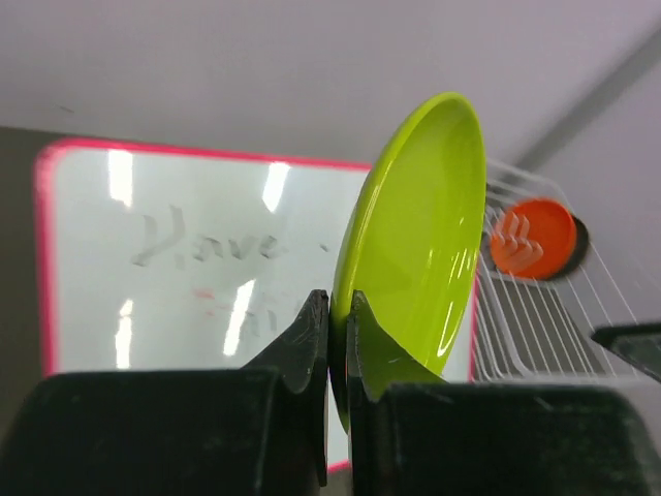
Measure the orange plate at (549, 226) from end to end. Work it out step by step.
Physical span ≈ 14.0 cm
Opposite edges: (491, 238), (575, 238)
Apparent span = 575 − 491 = 84 px
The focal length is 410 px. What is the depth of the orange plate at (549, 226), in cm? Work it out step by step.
Distance = focal length × physical span / apparent span = 410 × 14.0 / 84 = 68.3 cm
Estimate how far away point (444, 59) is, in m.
0.599
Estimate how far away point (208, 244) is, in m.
0.322
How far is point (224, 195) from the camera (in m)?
0.325
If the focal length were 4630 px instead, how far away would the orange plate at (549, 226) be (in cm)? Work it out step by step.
Distance = focal length × physical span / apparent span = 4630 × 14.0 / 84 = 771.7 cm
